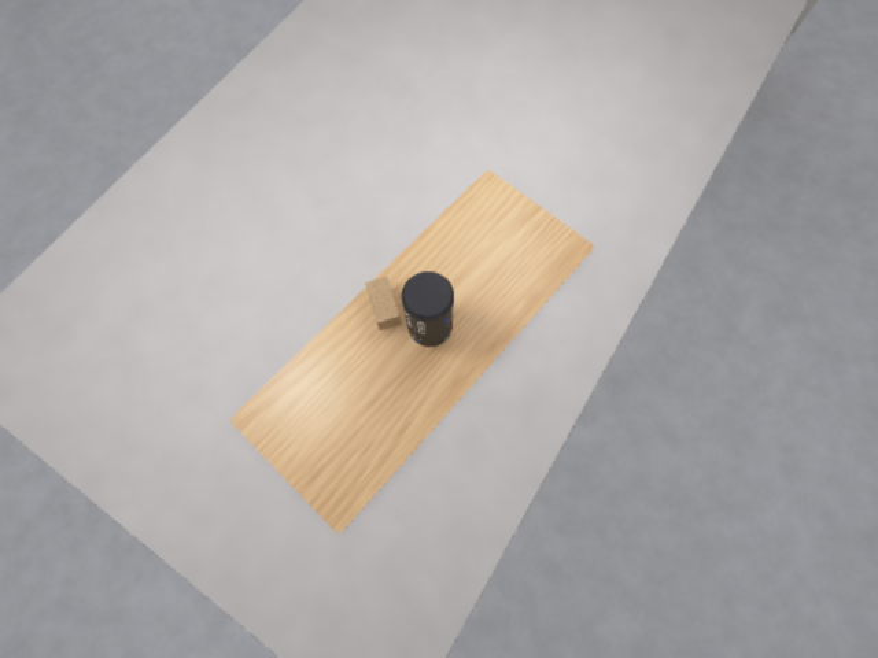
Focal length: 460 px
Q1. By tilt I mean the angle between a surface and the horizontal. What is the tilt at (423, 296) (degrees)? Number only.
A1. 0

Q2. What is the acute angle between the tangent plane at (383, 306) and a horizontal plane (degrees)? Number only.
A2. 0

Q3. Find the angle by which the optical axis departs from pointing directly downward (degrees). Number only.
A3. 19

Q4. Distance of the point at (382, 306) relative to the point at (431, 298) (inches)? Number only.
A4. 4.6

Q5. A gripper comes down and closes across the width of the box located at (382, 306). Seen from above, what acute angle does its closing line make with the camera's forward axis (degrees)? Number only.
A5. 72

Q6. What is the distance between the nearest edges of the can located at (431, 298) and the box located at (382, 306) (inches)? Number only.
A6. 0.4

